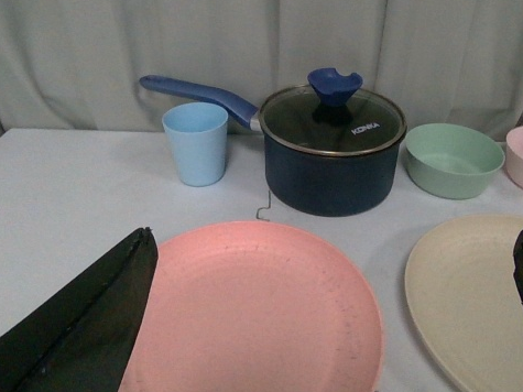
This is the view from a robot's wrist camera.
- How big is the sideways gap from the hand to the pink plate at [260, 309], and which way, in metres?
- Left 0.031 metres
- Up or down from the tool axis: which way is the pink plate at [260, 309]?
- Down
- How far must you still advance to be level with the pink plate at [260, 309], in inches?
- Roughly 7.2 inches
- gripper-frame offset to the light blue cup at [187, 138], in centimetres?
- Left 11.9 centimetres, down 17.7 centimetres, forward 35.3 centimetres
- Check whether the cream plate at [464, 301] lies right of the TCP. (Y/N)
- Y
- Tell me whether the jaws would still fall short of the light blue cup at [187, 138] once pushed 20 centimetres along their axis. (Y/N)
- Y
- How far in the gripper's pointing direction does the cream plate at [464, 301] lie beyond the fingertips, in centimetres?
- Roughly 19.3 centimetres
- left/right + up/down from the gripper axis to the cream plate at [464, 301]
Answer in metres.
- Right 0.154 metres, down 0.257 metres
